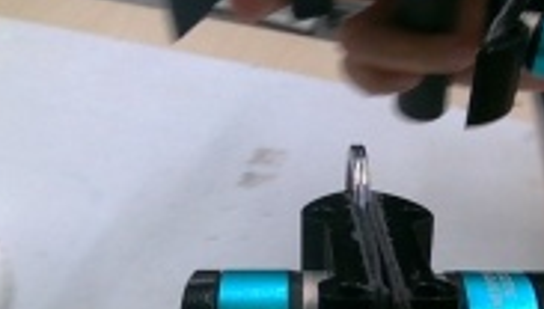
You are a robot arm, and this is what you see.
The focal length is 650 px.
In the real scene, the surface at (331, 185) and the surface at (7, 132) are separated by 0.233 m, point to point.
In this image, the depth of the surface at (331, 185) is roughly 0.454 m.
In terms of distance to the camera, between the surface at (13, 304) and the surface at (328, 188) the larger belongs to the surface at (328, 188).
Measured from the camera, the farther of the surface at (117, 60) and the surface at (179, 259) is the surface at (117, 60).
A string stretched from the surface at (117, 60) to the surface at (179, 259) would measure 0.247 m.
